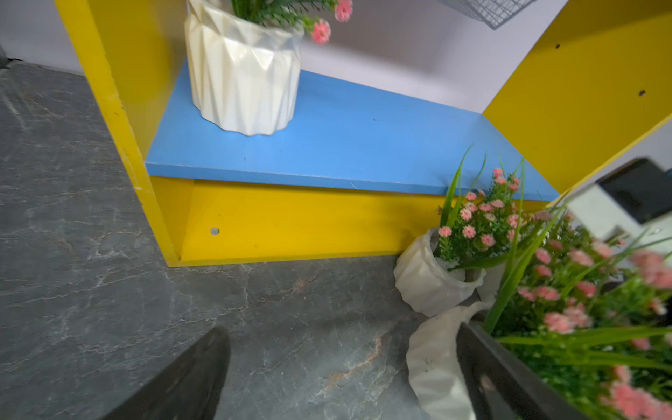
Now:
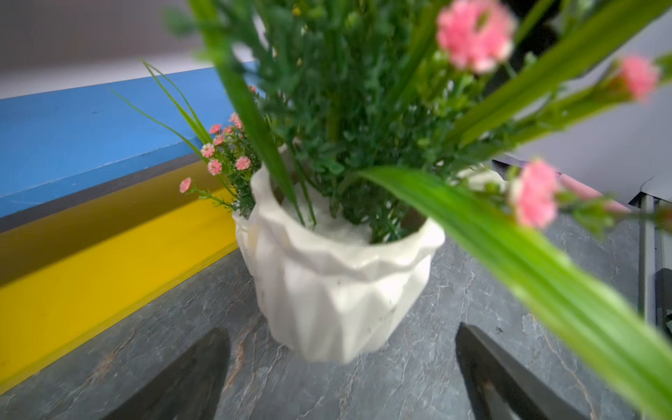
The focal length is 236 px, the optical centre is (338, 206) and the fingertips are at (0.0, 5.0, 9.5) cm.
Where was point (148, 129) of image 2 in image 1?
[411, 161]
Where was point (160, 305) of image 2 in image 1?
[334, 266]
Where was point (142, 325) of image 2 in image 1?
[322, 273]
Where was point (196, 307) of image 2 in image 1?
[355, 284]
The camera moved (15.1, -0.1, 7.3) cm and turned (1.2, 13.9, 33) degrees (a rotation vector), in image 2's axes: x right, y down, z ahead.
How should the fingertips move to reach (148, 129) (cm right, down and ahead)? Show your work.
Match in image 1: (411, 161)
Lens distortion: small
Without the rotation = (411, 161) rotated by (-1.2, -13.9, -33) degrees = (321, 152)
Parallax in x = 321 - 148 = 173 px
Pixels from centre = 321 - 338 = -17 px
Depth = (focal length × move right - pixels from centre × move ahead) / parallax = (236 × 15.1 - (-17) × 7.3) / 173 = (3563.6 - (-124.1)) / 173 = 3687.7 / 173 = 21.3 cm
Right of the camera ≈ -17.2 cm
Down from the camera ≈ -6.6 cm
From the fingertips = (right, down, depth) - fingertips = (-17.2, -6.6, 21.3) - (0.0, 5.0, 9.5) = (-17.2, -11.6, 11.8) cm
If I closed now, would that point be between the fingertips? no
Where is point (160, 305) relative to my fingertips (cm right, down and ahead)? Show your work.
Match in image 1: (334, 266)
Lens distortion: small
Without the rotation = (334, 266) rotated by (-1.2, -13.9, -33) degrees = (315, 281)
Parallax in x = 315 - 160 = 155 px
Pixels from centre = 315 - 338 = -23 px
Depth = (focal length × move right - pixels from centre × move ahead) / parallax = (236 × 15.1 - (-23) × 7.3) / 155 = (3563.6 - (-167.9)) / 155 = 3731.5 / 155 = 24.1 cm
Right of the camera ≈ -18.3 cm
Down from the camera ≈ 9.5 cm
From the fingertips = (right, down, depth) - fingertips = (-18.3, 9.5, 24.1) - (0.0, 5.0, 9.5) = (-18.3, 4.5, 14.6) cm
If I closed now, would that point be between the fingertips? no
